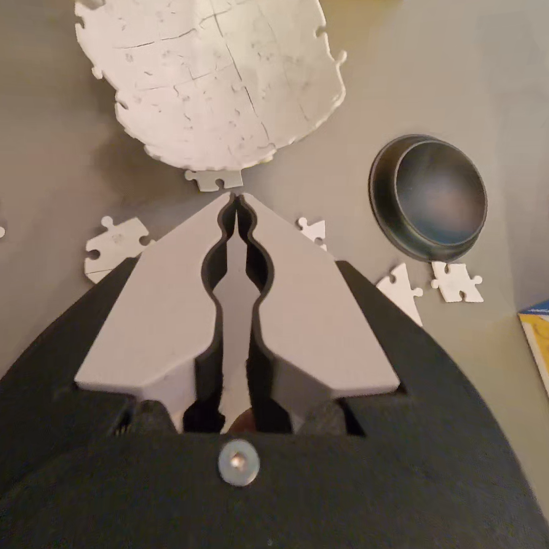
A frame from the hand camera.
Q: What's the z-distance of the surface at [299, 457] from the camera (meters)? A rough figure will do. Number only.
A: 0.06
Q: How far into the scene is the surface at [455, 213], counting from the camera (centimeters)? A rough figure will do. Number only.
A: 23
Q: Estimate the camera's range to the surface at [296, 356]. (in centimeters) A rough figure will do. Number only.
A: 7
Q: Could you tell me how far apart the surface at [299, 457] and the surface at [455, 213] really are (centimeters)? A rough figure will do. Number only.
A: 22
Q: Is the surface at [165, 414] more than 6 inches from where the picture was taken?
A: No
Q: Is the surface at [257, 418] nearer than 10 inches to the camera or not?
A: Yes
